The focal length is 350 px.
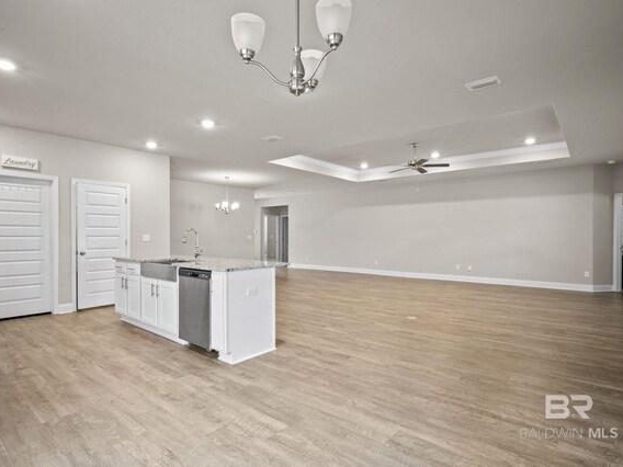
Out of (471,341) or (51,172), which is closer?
(471,341)

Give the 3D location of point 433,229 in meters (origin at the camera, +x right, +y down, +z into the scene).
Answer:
(3.36, -0.10, 9.62)

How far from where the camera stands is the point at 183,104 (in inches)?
160

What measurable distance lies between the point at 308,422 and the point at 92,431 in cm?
133

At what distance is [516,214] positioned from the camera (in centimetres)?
839

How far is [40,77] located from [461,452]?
4621 mm

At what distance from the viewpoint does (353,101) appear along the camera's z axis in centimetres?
398

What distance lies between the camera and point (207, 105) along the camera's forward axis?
4098 millimetres

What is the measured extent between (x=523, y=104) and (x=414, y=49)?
1942 millimetres

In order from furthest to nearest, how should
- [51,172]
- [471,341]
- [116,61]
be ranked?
[51,172] > [471,341] > [116,61]

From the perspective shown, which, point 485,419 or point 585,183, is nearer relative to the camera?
point 485,419

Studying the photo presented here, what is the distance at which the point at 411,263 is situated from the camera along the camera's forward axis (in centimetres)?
999

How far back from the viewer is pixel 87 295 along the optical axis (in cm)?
544

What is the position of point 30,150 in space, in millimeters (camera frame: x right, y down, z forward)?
(-4063, -1195, 4909)

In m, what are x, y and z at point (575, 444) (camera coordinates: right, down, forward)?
(1.52, 1.22, 2.03)

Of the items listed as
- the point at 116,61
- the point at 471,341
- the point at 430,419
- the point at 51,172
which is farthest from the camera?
the point at 51,172

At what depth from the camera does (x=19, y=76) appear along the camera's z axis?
328cm

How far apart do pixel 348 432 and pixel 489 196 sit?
8134 mm

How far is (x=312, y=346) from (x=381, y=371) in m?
0.88

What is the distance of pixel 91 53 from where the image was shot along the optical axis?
287cm

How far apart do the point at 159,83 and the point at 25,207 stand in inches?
125

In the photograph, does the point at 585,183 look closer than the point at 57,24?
No

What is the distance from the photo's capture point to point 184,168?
313 inches
